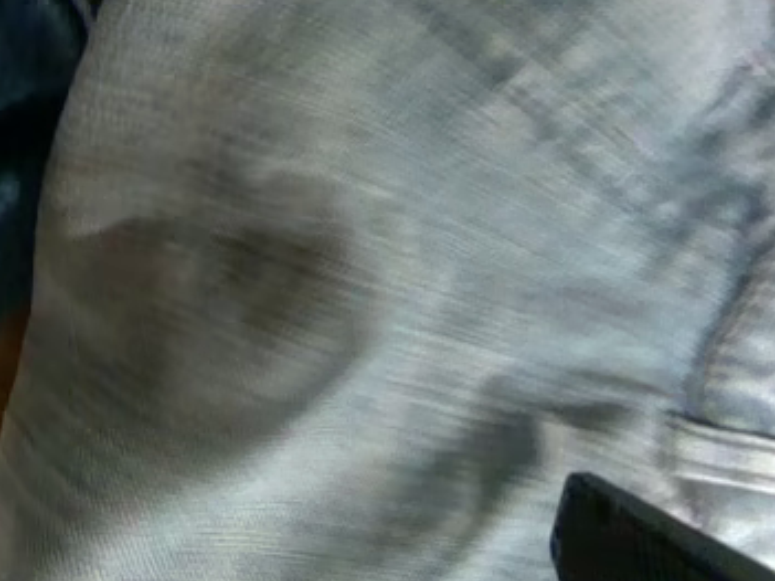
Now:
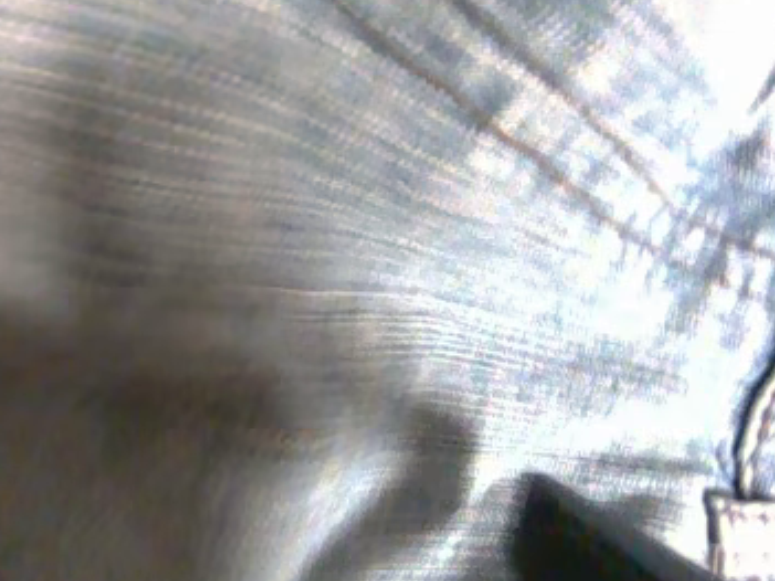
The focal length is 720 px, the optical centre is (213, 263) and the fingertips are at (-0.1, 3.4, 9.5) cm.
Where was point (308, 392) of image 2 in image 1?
[364, 255]
